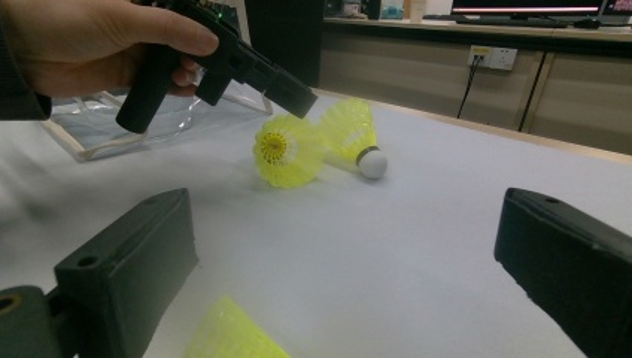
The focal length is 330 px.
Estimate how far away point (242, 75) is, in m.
0.219
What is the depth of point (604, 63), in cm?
114.3
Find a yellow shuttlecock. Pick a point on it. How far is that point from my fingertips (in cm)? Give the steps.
Where the fingertips would meet: at (341, 197), depth ≈ 11.2 cm
Yellow shuttlecock: at (288, 149), depth ≈ 29.8 cm
Forward = object depth - fingertip depth = 29.8 - 11.2 = 18.6 cm
Right of the fingertips ≈ -3.4 cm
Down from the fingertips ≈ -3.3 cm
Distance = √(forward² + right² + down²) = √(18.6² + (-3.4)² + (-3.3)²) = 19.2 cm
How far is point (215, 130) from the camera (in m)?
0.412
